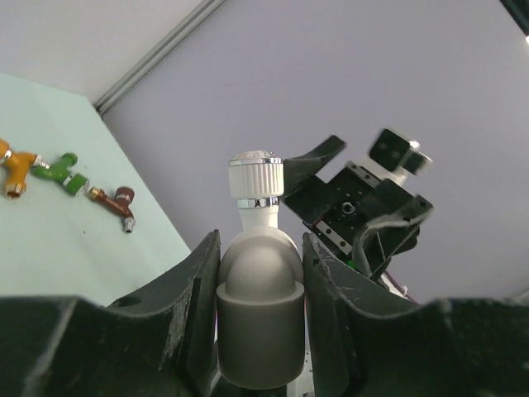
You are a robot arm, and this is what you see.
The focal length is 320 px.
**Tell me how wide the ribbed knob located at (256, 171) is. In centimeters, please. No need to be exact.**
2 centimeters.

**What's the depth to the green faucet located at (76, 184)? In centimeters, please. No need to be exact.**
59 centimeters.

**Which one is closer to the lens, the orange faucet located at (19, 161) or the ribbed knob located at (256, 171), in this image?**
The ribbed knob.

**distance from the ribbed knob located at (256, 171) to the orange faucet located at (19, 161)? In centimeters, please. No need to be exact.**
55 centimeters.

